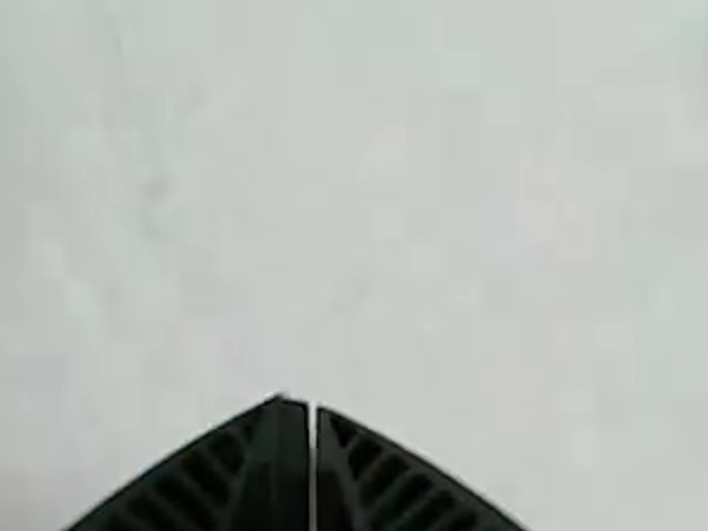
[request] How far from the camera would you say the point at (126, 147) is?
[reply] about 23.2 cm
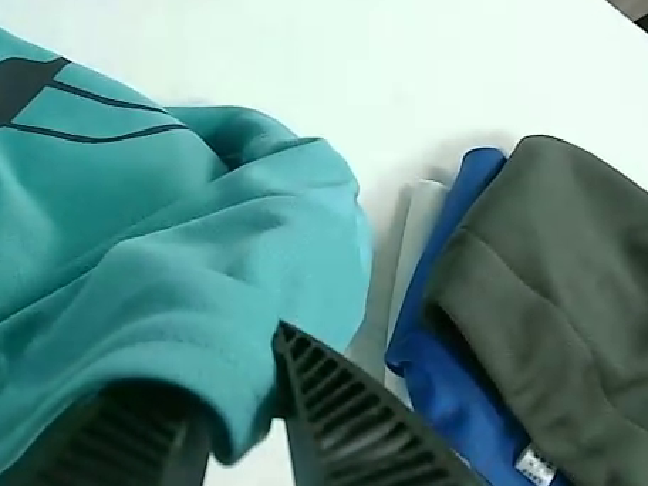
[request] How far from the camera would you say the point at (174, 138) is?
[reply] about 22.2 cm
